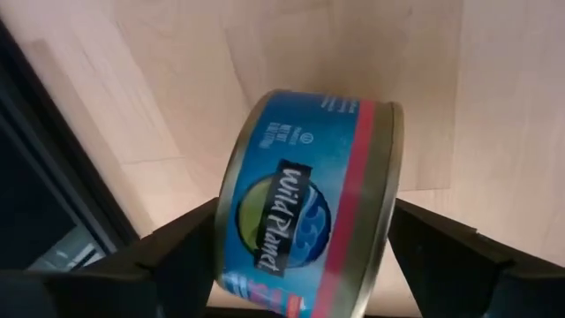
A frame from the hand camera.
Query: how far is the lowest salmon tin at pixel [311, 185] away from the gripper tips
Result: ~37 mm.
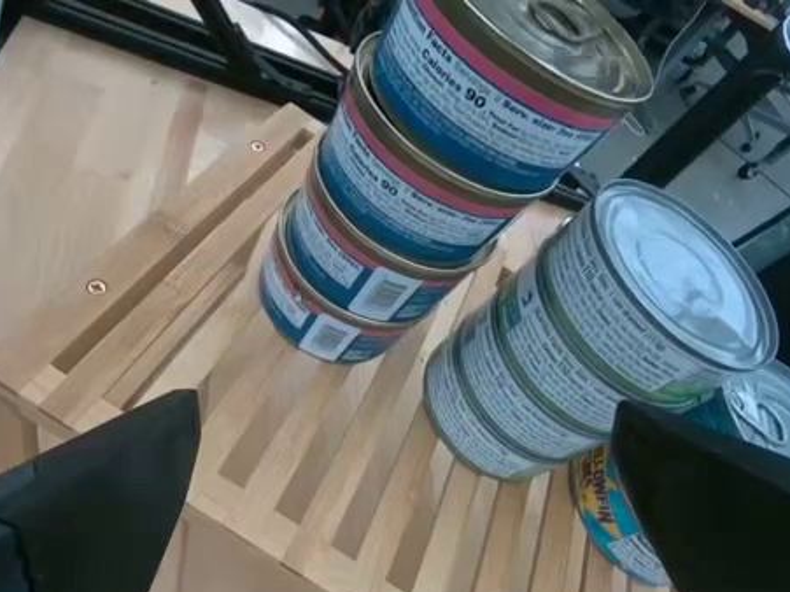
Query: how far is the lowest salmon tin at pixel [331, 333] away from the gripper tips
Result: ~139 mm.
